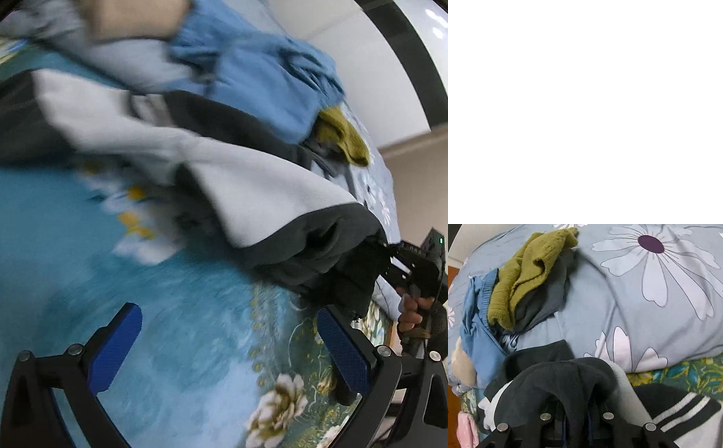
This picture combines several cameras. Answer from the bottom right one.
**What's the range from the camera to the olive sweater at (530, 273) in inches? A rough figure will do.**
8 inches.

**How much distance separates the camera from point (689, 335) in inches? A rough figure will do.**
5 inches.

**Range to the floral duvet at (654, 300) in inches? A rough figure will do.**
6 inches.

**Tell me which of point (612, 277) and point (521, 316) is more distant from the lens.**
Point (521, 316).

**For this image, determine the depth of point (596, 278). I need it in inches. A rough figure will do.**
8 inches.

